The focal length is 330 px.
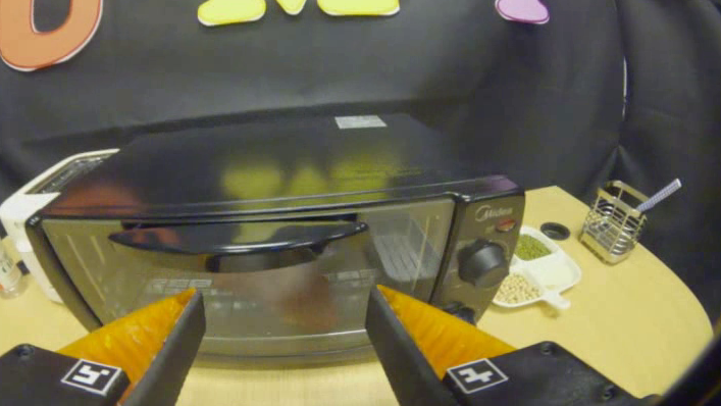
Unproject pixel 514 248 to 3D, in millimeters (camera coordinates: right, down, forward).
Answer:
(105, 37, 202)

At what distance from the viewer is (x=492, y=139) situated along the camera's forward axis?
0.639 m

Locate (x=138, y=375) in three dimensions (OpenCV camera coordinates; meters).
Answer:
(-0.060, 0.063, 0.067)

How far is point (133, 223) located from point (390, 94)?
0.487 meters

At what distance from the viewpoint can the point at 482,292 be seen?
220 mm

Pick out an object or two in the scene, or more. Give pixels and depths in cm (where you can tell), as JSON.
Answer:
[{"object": "toaster oven", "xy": [279, 244], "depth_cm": 14.8}, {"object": "pale wooden worktop", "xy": [636, 325]}, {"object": "wire caddy", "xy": [612, 222]}, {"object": "white toaster", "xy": [34, 203], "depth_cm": 21.0}, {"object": "divided dish", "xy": [539, 274], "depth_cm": 35.8}]

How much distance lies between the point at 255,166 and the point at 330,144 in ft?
0.232

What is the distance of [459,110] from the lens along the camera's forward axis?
1.933ft

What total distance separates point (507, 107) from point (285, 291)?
0.617m

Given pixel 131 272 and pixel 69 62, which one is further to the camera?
pixel 69 62

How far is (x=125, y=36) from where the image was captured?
1.209 ft

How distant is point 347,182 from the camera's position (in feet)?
0.636

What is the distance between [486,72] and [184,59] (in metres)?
0.558

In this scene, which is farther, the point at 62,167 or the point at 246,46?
the point at 246,46

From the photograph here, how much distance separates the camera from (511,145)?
0.659m

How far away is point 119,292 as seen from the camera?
0.580ft

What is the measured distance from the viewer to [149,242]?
0.138 metres
